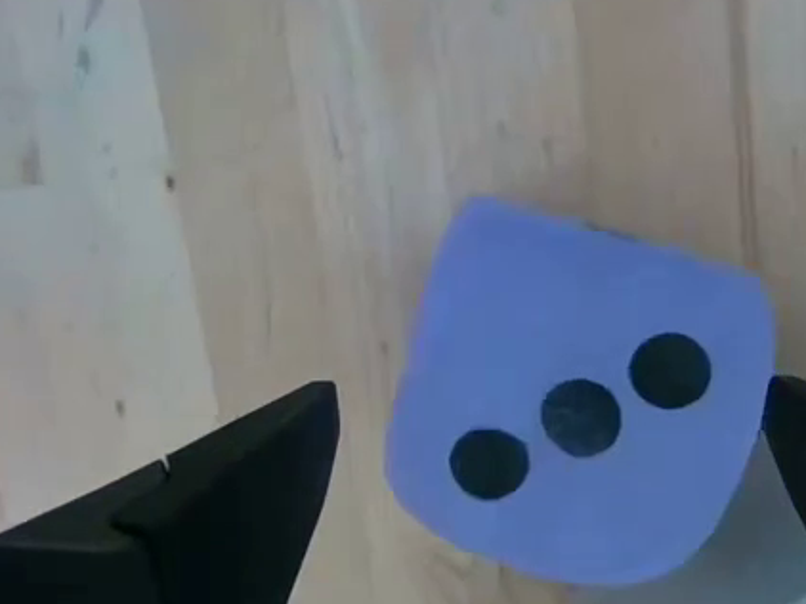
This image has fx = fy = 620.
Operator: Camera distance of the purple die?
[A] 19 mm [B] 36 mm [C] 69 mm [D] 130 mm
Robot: D
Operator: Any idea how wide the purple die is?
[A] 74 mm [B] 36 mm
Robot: A
